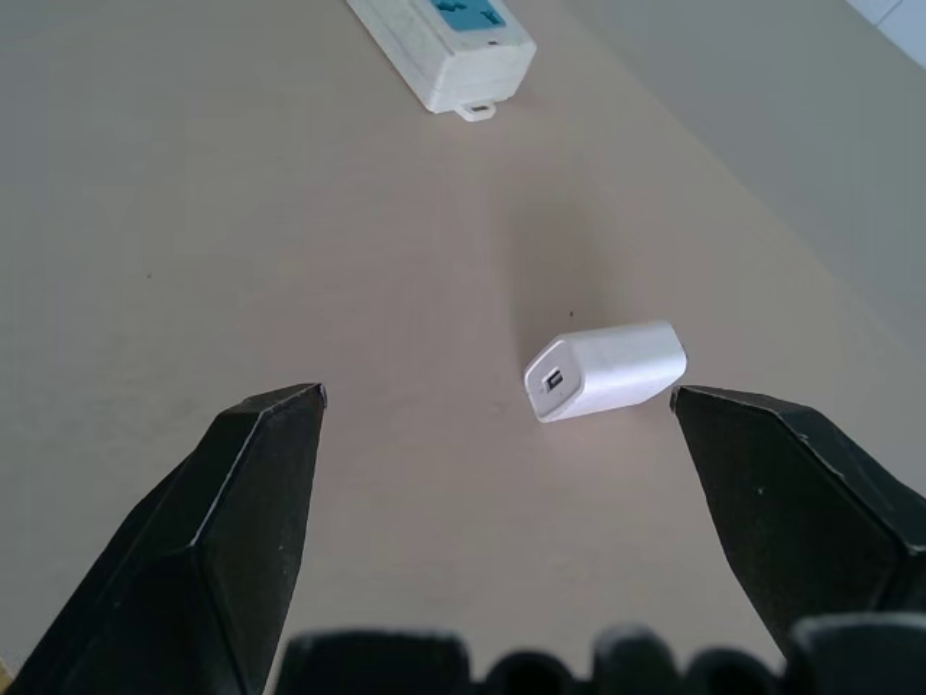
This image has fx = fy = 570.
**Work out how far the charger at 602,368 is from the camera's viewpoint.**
It's 19.6 centimeters away.

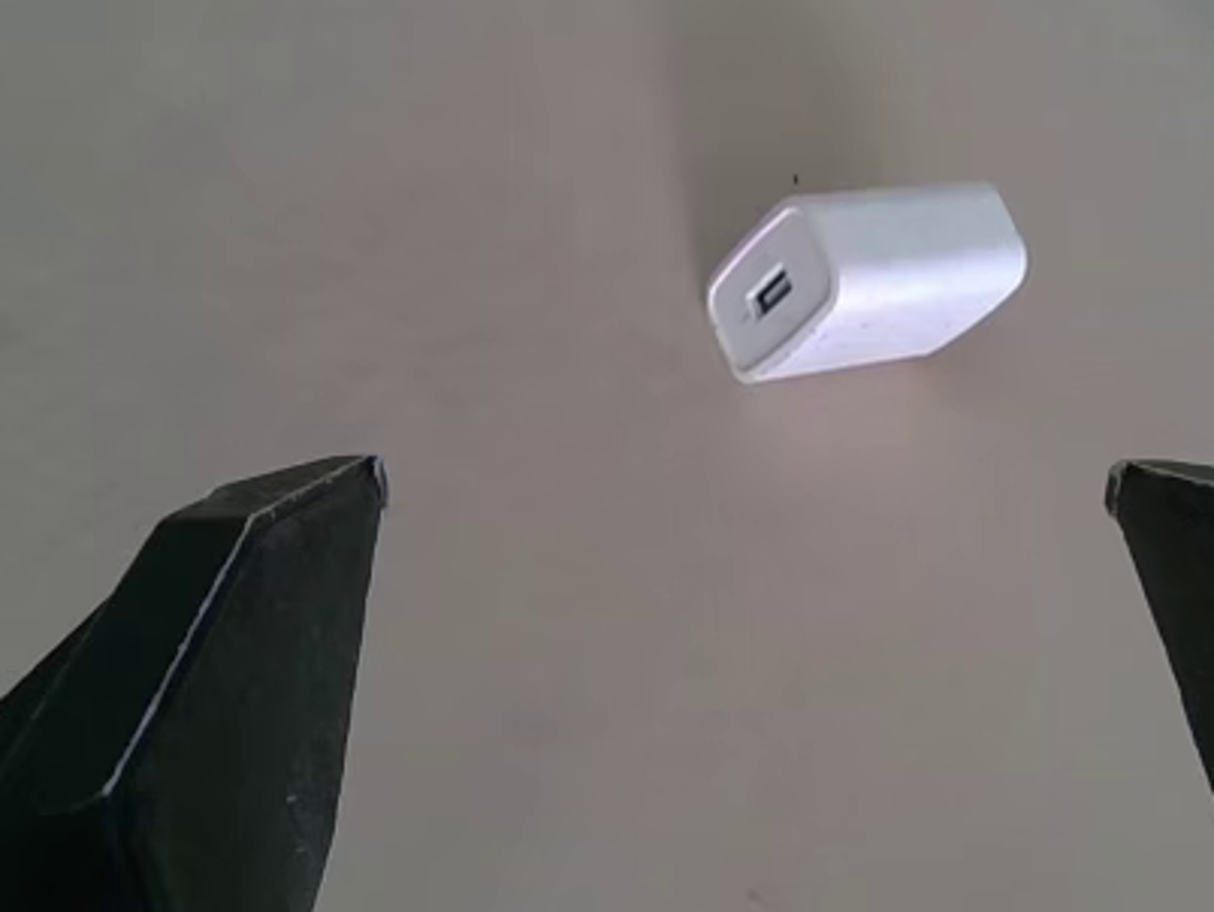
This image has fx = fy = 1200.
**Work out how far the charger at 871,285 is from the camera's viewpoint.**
It's 20.7 centimeters away.

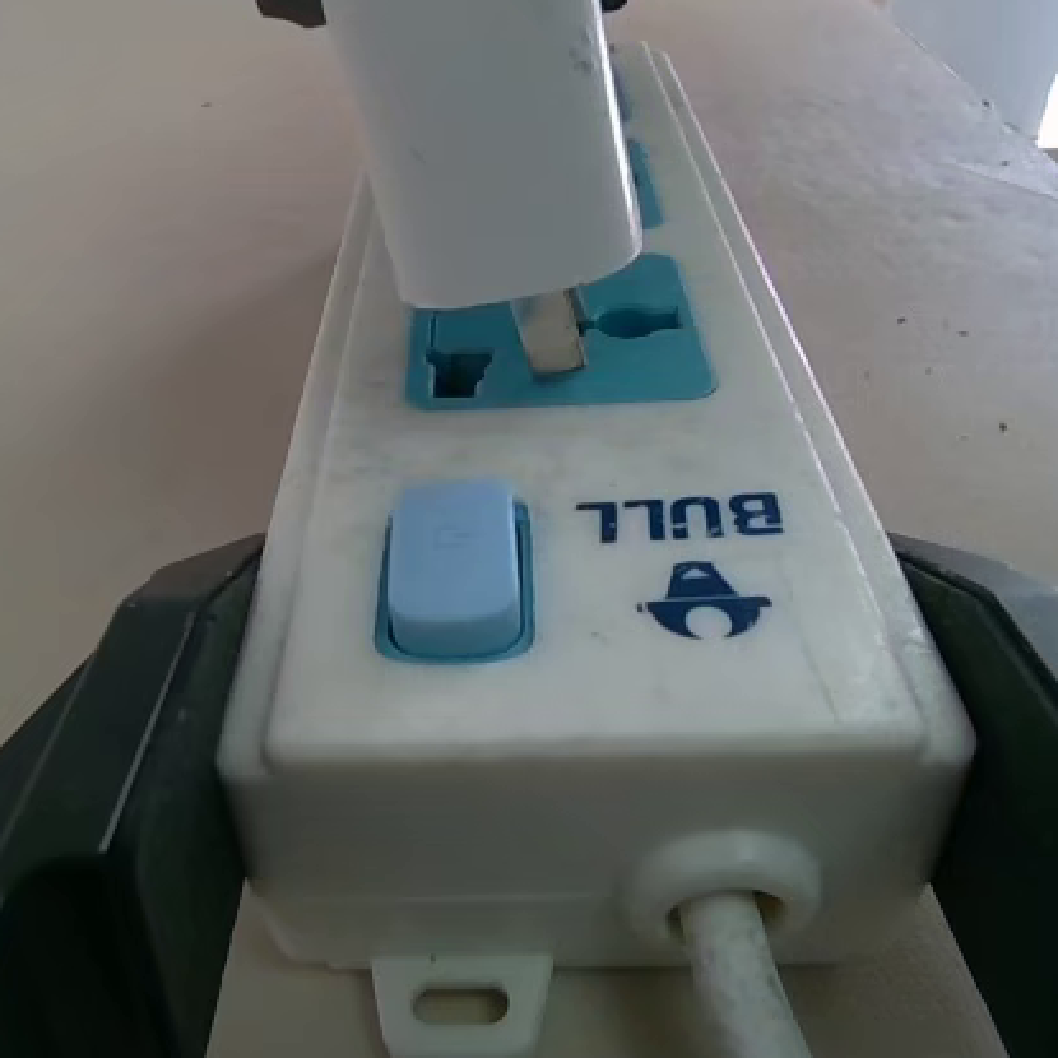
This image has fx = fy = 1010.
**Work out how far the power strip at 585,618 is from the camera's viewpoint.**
It's 8.3 centimeters away.

